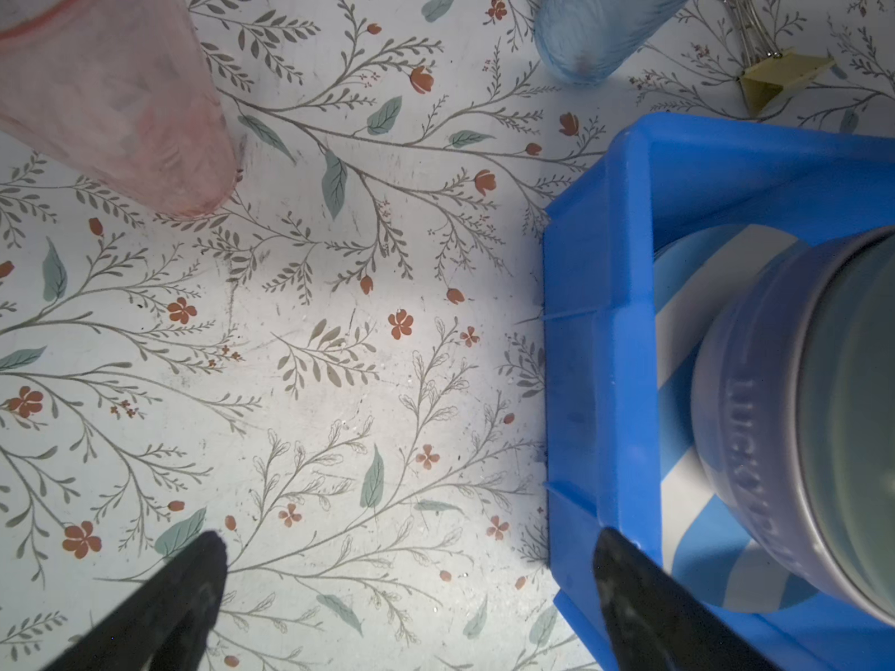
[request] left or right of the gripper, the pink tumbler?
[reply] left
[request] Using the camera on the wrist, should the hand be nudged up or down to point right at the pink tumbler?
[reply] up
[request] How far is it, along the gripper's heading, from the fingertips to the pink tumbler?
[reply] 64 mm
